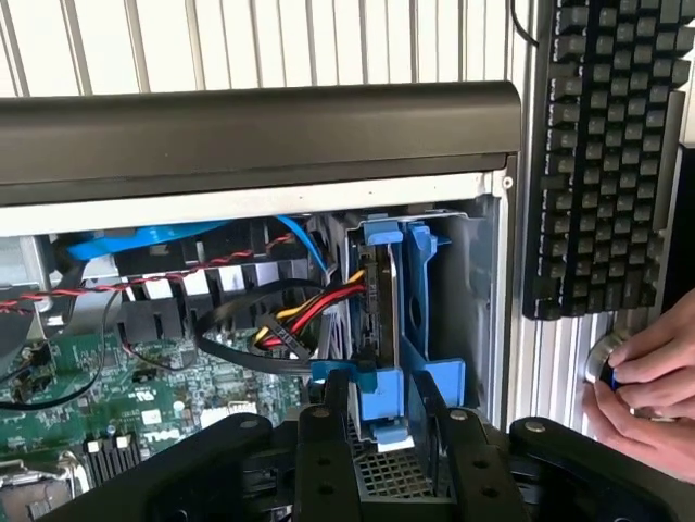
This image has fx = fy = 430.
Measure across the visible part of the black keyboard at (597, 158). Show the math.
True size ≈ 12.2 cm
Edges: (532, 155), (674, 163)
Apparent size = √((674 - 532)² + (163 - 155)²) = 142 px
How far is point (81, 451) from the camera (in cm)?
33.5
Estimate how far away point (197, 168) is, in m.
0.160
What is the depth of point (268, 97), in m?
0.165
